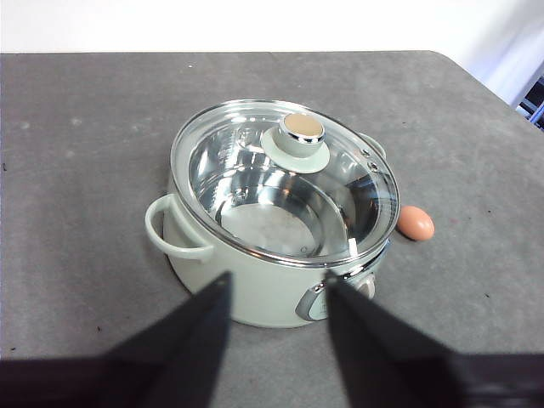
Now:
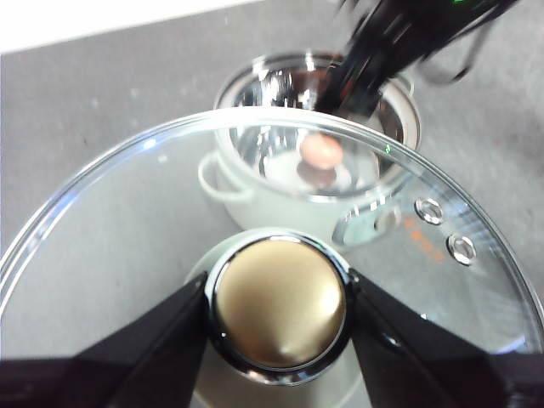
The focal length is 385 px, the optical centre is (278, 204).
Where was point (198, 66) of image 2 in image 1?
[154, 104]
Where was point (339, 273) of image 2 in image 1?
moved
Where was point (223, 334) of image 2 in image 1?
moved
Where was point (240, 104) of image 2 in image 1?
[203, 147]
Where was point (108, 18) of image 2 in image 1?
[59, 40]
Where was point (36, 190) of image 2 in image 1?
out of view
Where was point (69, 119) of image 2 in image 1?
out of view
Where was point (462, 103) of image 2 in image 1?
[420, 179]
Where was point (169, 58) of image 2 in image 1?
[123, 91]
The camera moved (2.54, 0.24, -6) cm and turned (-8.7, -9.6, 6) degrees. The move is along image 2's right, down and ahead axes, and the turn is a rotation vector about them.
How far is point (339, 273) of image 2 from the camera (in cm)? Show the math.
In image 1: it moved, so can't triangulate
Estimated depth ~ 11.4 cm
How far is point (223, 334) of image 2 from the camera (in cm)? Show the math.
In image 1: it moved, so can't triangulate
Estimated depth ~ 10.4 cm
